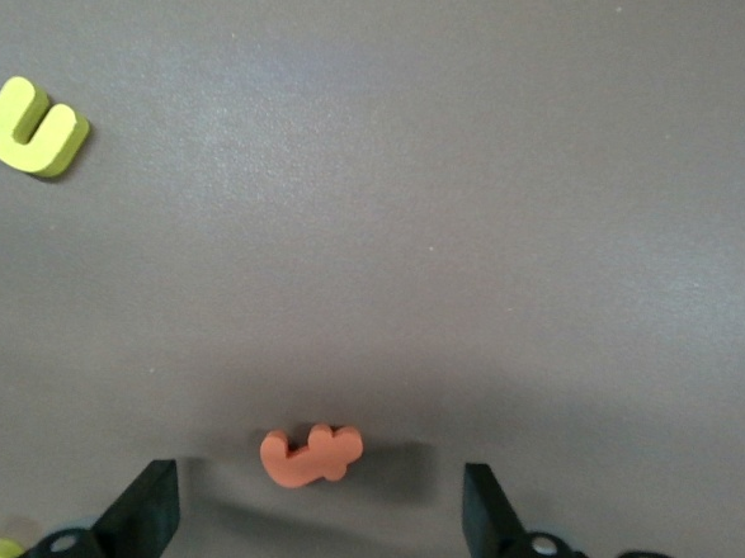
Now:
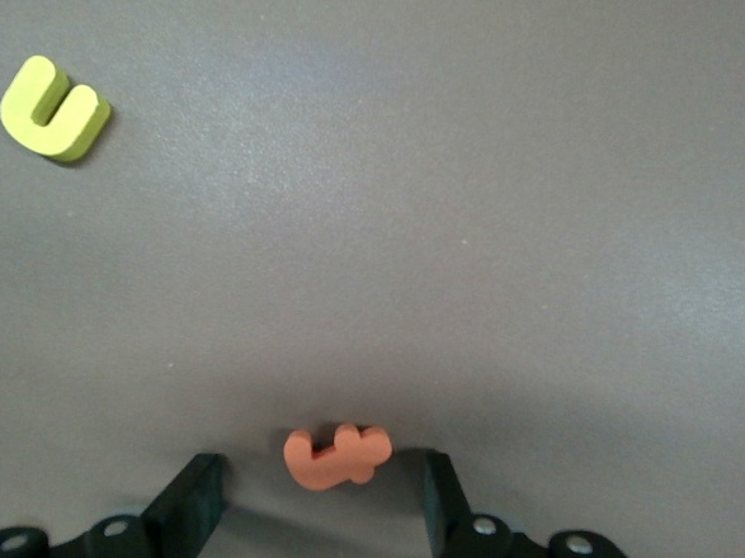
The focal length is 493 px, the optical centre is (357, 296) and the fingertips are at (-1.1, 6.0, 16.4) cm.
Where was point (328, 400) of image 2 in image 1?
[305, 401]
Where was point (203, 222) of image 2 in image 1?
[180, 233]
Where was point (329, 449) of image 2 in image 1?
[303, 448]
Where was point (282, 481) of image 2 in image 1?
[259, 478]
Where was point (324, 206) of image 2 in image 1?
[295, 216]
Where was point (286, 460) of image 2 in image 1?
[262, 459]
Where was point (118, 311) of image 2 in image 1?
[101, 319]
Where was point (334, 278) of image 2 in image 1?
[307, 285]
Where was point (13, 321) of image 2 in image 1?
[0, 330]
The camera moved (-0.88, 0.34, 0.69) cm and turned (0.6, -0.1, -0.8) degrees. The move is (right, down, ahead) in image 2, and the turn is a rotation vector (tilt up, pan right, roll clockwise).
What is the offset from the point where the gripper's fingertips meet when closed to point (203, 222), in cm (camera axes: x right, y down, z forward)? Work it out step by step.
Match in image 1: (180, 233)
Lens distortion: small
Without the rotation = (180, 233) rotated by (-0.6, 0.1, 0.8) degrees = (182, 236)
Parallax in x = 182 − 203 = -21 px
Pixels from centre = 182 − 357 = -175 px
Depth = (focal length × move right − pixels from centre × move ahead) ÷ parallax = (493 × (-0.88) − (-175) × 0.69) ÷ (-21) = (-433.84 − (-120.75)) ÷ (-21) = -313.09 ÷ (-21) = 14.9 cm
Right of the camera = (x − centre x) × depth ÷ focal length = (203 − 357) × 14.9 ÷ 493 = -4.7 cm
Down from the camera = (y − centre y) × depth ÷ focal length = (222 − 296) × 14.9 ÷ 493 = -2.2 cm
Offset = (right, down, depth) − fingertips = (-4.7, -2.2, 14.9) − (-1.1, 6.0, 16.4) = (-3.6, -8.2, -1.5) cm
Between the fingers? no
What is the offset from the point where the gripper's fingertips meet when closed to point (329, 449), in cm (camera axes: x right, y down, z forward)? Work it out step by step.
Match in image 1: (303, 448)
Lens distortion: small
Without the rotation = (303, 448) rotated by (-0.6, 0.1, 0.8) degrees = (302, 453)
Parallax in x = 302 − 329 = -27 px
Pixels from centre = 302 − 357 = -55 px
Depth = (focal length × move right − pixels from centre × move ahead) ÷ parallax = (493 × (-0.88) − (-55) × 0.69) ÷ (-27) = (-433.84 − (-37.95)) ÷ (-27) = -395.89 ÷ (-27) = 14.7 cm
Right of the camera = (x − centre x) × depth ÷ focal length = (329 − 357) × 14.7 ÷ 493 = -0.8 cm
Down from the camera = (y − centre y) × depth ÷ focal length = (449 − 296) × 14.7 ÷ 493 = 4.6 cm
Offset = (right, down, depth) − fingertips = (-0.8, 4.6, 14.7) − (-1.1, 6.0, 16.4) = (0.3, -1.4, -1.7) cm
Between the fingers? maybe
